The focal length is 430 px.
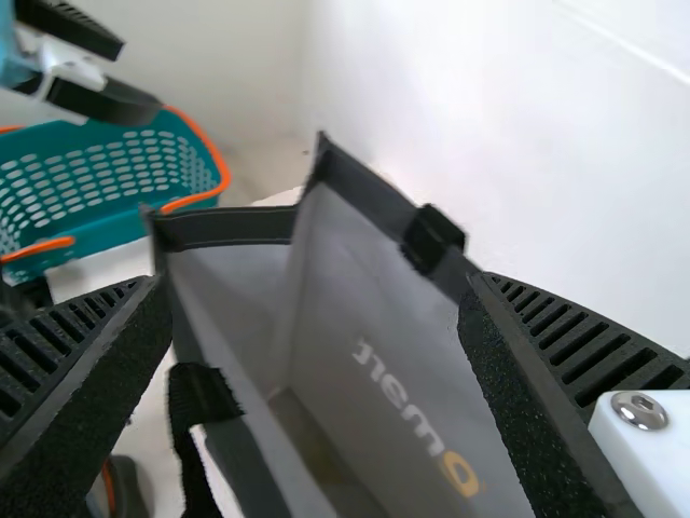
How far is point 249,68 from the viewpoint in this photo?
834mm

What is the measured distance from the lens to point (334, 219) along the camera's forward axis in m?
0.277

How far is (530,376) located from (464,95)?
1.960 ft

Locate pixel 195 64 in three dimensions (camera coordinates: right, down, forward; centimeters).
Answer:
(-27.4, -35.5, 76.8)

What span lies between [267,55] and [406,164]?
358mm

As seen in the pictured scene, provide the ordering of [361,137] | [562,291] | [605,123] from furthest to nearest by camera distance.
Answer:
[361,137], [562,291], [605,123]

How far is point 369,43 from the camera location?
71.7 centimetres

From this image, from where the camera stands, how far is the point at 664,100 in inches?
15.98

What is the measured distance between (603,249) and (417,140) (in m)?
0.335

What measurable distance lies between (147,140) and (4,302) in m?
0.402

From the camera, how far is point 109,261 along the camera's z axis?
63.1 cm

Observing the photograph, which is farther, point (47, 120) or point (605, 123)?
point (47, 120)

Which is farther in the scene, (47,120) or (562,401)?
(47,120)

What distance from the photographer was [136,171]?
2.616 ft

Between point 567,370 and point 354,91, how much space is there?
2.627 feet

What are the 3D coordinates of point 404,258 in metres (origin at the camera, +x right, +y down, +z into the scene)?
(0.035, 0.000, 0.249)

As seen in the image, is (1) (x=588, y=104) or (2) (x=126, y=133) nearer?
(1) (x=588, y=104)

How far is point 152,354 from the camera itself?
0.342ft

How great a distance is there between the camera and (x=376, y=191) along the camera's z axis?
0.238m

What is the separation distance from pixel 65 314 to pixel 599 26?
525mm

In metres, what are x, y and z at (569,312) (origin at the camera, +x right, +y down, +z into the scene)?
(0.047, 0.011, 0.089)

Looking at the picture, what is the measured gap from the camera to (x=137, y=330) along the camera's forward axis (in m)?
0.096

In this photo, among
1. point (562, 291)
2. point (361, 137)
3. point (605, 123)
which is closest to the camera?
point (605, 123)
